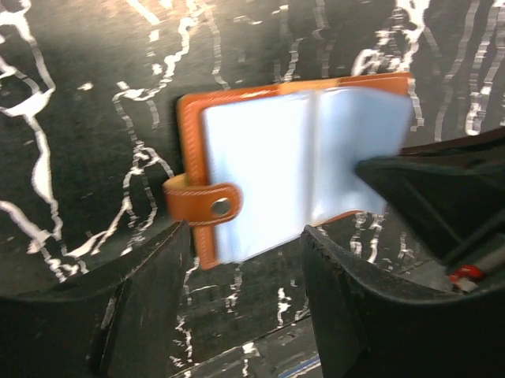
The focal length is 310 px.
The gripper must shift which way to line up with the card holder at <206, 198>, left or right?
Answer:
left
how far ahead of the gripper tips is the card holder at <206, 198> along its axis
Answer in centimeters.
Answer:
approximately 1.3 centimeters
